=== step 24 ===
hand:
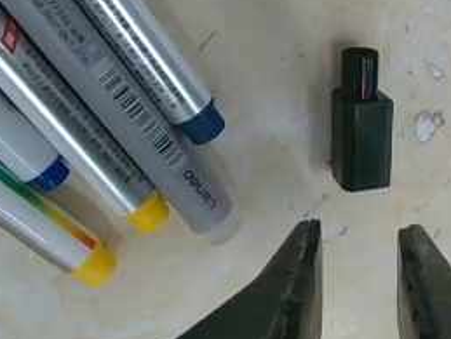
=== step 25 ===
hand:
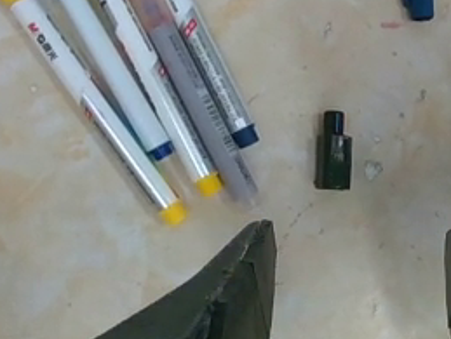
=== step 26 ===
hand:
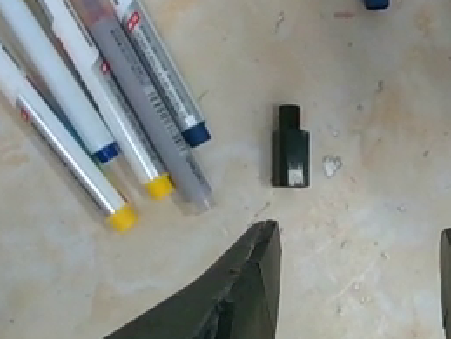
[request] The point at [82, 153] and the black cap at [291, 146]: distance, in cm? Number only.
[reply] 7.8
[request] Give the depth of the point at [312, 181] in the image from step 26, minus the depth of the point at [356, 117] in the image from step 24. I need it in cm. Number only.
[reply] 13.2
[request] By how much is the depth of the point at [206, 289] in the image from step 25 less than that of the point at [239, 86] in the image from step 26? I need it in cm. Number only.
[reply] 17.4
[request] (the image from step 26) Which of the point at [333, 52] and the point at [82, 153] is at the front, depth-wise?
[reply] point at [82, 153]
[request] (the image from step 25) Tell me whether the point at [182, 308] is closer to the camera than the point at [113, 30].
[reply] Yes
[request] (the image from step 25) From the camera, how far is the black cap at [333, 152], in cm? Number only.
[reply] 28.1
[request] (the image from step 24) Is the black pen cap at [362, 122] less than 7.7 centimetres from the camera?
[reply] No
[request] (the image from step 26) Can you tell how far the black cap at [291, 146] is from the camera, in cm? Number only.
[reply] 27.3
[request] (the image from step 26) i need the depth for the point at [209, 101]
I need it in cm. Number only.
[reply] 27.8
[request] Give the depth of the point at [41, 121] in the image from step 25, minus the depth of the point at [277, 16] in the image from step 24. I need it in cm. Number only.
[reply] 11.5
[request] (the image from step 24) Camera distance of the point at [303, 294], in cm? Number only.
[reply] 10.4
